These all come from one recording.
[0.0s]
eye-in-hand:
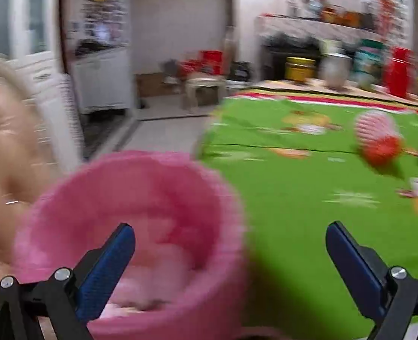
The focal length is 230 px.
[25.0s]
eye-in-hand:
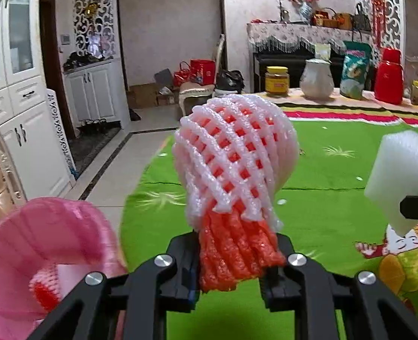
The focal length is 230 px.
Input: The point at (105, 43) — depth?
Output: 2.68m
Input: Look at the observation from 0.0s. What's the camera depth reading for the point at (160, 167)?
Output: 0.29m
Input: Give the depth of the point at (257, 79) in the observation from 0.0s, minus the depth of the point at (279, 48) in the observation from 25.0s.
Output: 0.44m
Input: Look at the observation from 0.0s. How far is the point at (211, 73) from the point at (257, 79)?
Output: 0.59m
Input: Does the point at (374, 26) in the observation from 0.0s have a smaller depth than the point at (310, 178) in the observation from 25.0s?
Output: Nope
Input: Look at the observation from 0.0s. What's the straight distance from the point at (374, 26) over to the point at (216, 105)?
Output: 2.44m
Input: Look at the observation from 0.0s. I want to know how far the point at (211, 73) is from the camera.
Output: 2.74m
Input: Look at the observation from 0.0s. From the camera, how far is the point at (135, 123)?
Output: 2.78m
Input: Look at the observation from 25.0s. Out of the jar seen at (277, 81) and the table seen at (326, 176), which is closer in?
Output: The table
